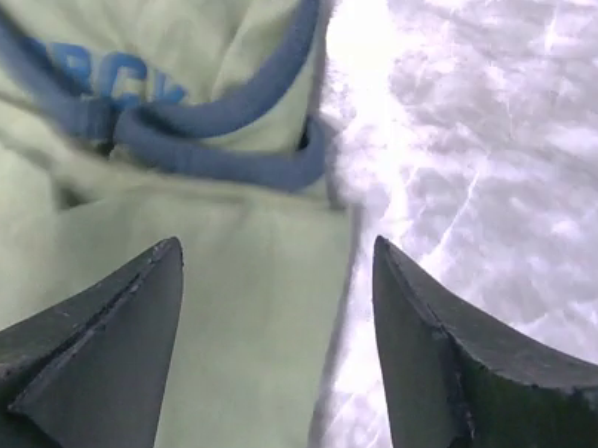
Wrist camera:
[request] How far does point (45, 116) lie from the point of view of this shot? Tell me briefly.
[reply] Seen from the camera, point (45, 116) lies at a depth of 26.5 centimetres.
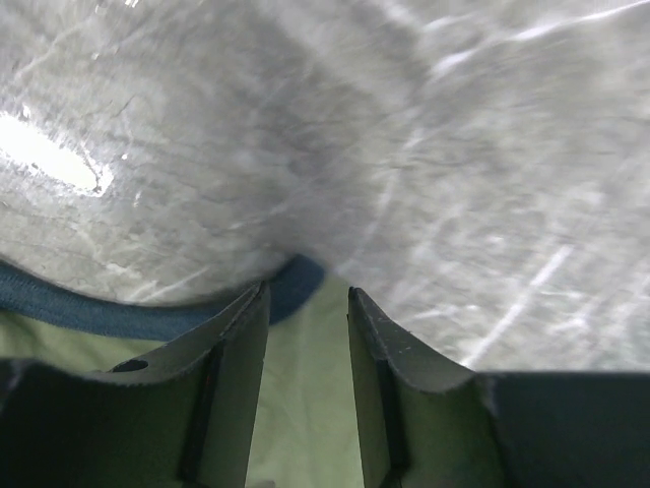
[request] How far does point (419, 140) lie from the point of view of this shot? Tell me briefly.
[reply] Seen from the camera, point (419, 140) lies at a depth of 17.4 centimetres.
